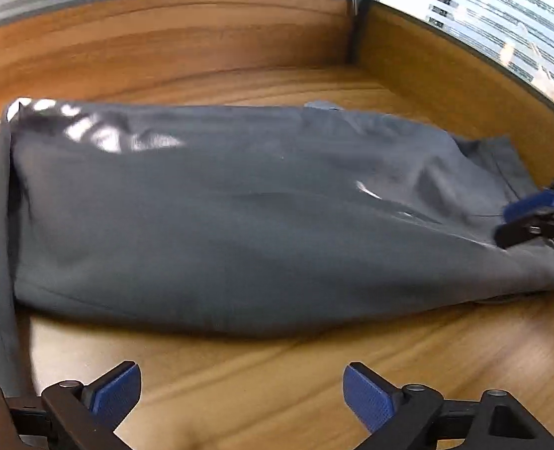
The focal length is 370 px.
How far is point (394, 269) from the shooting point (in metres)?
0.253

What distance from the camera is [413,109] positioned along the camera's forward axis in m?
0.531

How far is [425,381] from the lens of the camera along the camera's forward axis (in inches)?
8.19

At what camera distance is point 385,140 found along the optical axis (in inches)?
14.37

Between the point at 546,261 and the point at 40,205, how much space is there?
1.393ft

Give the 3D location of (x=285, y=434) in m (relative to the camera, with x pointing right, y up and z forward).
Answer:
(0.006, -0.108, 0.173)

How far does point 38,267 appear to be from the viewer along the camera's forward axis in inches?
8.19

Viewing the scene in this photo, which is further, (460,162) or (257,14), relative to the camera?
(257,14)

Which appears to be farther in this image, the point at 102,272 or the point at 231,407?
the point at 102,272

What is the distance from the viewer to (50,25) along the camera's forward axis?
0.335 metres

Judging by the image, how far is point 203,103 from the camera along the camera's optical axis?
43.0 cm

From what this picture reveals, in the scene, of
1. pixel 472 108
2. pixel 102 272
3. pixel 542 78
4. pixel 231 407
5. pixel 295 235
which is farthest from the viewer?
pixel 472 108

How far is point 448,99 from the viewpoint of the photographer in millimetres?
485

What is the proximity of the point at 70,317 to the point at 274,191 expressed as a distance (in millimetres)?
173

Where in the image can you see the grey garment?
(248,222)

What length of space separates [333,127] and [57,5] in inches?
13.61

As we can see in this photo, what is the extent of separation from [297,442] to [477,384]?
13.3 centimetres

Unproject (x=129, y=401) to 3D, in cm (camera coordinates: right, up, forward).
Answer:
(-4.9, -5.8, 10.8)

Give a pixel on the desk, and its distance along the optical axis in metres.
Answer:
(272, 392), 0.190 metres
